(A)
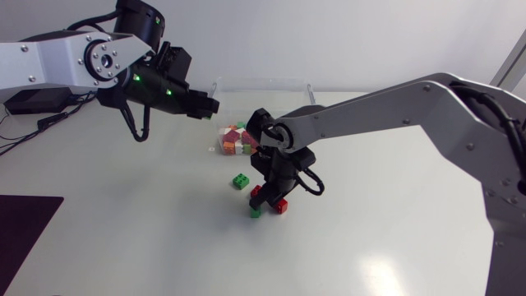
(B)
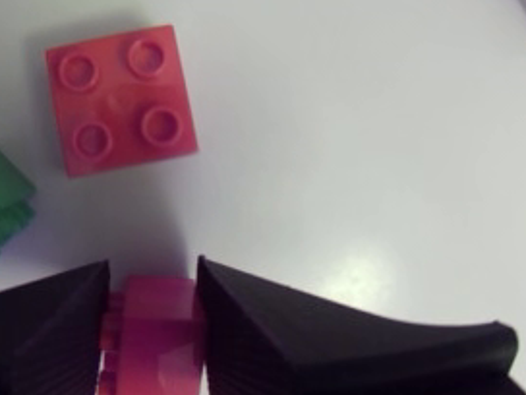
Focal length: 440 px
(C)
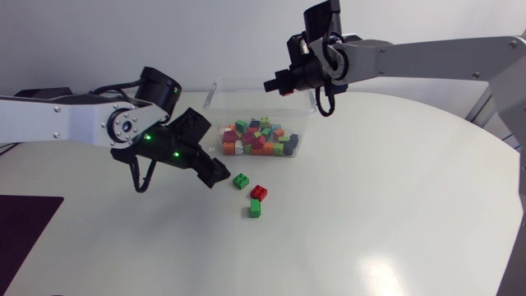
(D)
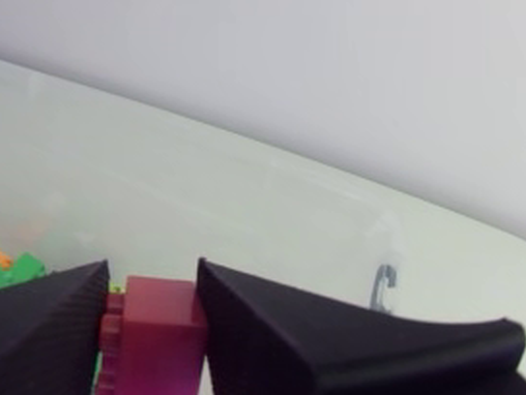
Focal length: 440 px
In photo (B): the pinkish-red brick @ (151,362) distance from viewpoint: 8.9 centimeters
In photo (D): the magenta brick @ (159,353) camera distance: 9.2 centimeters
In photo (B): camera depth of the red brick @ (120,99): 9.5 centimeters
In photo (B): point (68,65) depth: 9.0 centimeters
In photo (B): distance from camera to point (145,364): 8.8 centimeters
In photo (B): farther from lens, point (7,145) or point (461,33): point (461,33)
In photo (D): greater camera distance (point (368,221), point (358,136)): point (358,136)
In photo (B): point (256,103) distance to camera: 12.2 centimeters
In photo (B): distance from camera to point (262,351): 5.9 centimeters
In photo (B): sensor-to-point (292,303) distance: 7.3 centimeters
